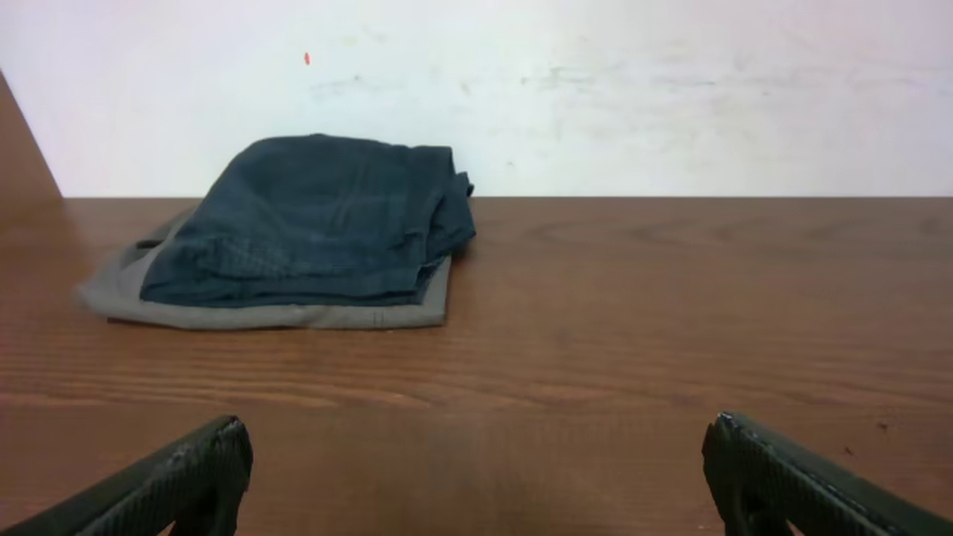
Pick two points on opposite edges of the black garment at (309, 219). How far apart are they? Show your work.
Real span ≈ 24.5 cm
Endpoints: (189, 221), (471, 218)
Span in the image = √((471 - 189)² + (221 - 218)²) = 282 px
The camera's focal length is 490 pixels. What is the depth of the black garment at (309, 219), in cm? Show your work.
Distance = focal length × real span / span in the image = 490 × 24.5 / 282 = 42.6 cm
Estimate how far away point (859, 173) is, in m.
0.600
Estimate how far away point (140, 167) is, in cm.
59.8
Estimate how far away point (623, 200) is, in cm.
60.5
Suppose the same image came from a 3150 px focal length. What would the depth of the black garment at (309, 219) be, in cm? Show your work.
Distance = focal length × real span / span in the image = 3150 × 24.5 / 282 = 273.7 cm
